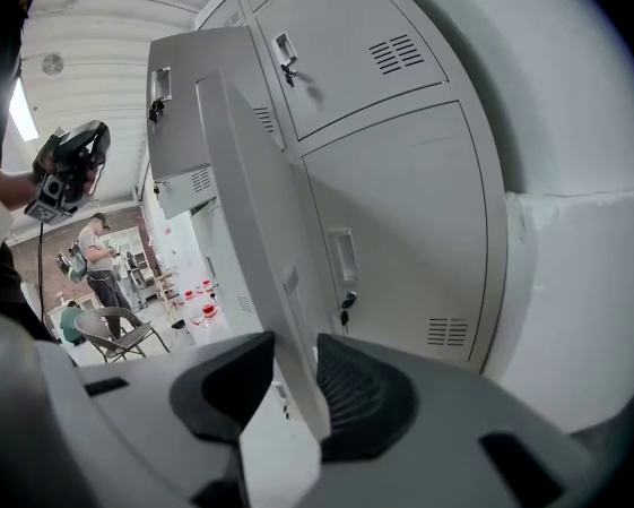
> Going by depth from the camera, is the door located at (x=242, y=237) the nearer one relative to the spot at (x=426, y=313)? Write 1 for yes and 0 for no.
1
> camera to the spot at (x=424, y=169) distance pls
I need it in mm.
208 millimeters.
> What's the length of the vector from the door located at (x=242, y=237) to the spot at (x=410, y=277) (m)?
0.269 meters.
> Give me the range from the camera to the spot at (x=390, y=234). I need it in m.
0.264 meters.
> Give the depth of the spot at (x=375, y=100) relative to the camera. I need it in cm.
20.1 centimeters.
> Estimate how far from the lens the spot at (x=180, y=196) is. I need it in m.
0.474 meters.
